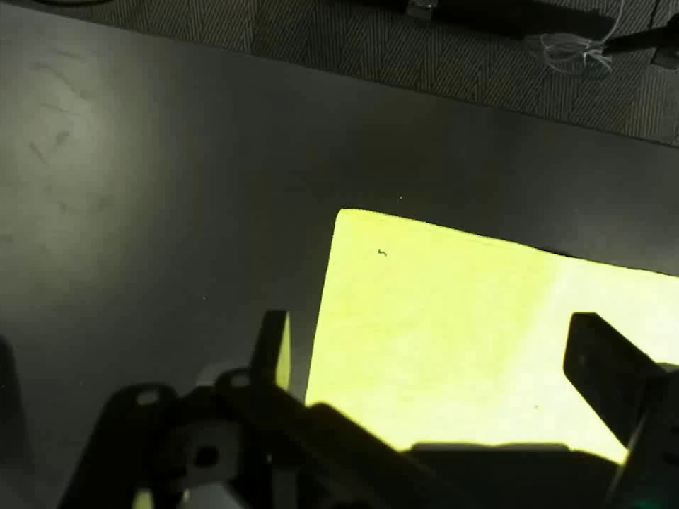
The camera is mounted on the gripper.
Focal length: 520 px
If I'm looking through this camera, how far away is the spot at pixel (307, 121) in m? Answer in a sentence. The spot at pixel (307, 121) has a depth from the camera of 0.445 m.
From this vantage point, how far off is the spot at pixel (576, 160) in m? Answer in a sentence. The distance from the camera to the spot at pixel (576, 160) is 0.439 m.
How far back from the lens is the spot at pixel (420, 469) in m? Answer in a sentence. From the viewpoint of this photo, the spot at pixel (420, 469) is 0.080 m away.
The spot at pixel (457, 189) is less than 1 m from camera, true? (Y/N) Y
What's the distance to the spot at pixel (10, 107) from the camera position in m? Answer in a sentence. The spot at pixel (10, 107) sits 0.455 m from the camera.
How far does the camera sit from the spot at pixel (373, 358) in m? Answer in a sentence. In this image, the depth of the spot at pixel (373, 358) is roughly 0.507 m.
